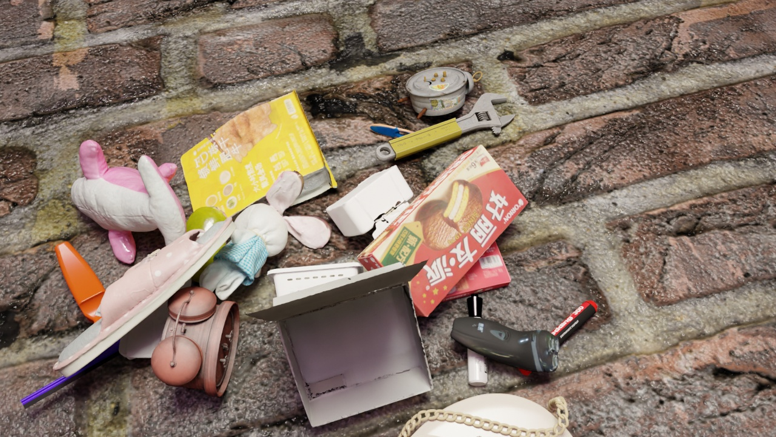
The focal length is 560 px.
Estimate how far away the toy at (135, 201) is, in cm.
80.9
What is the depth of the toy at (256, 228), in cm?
79.1
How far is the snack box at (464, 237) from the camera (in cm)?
77.1
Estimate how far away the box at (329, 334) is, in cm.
59.0
